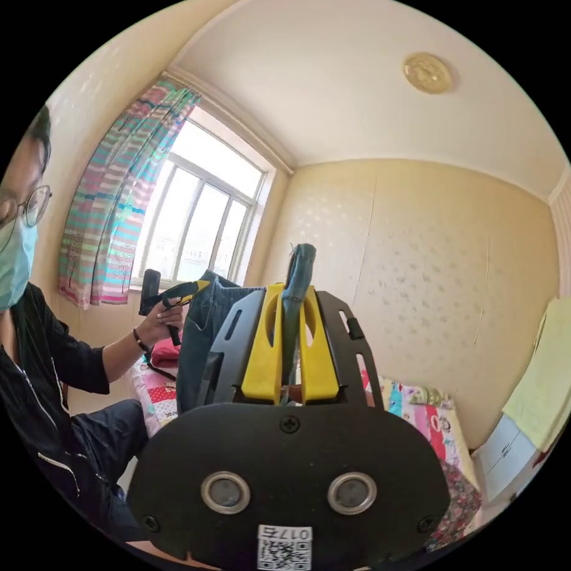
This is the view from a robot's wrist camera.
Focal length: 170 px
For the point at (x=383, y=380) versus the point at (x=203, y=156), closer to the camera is the point at (x=383, y=380).
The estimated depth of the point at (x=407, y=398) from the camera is 3.6 feet.
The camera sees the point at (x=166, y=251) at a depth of 5.6 feet.
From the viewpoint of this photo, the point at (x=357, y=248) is 6.2 feet away.
